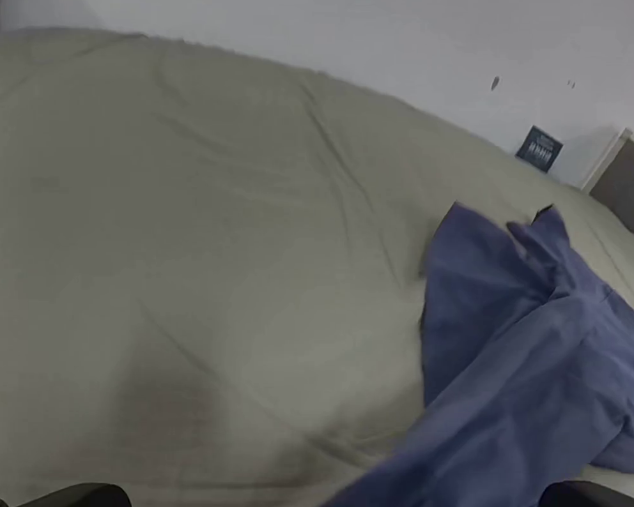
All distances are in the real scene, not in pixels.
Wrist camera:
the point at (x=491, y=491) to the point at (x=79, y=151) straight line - 0.408 m
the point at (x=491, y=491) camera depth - 0.150 m
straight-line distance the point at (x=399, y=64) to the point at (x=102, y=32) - 0.813 m
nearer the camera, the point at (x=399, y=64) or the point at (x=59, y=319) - The point at (x=59, y=319)
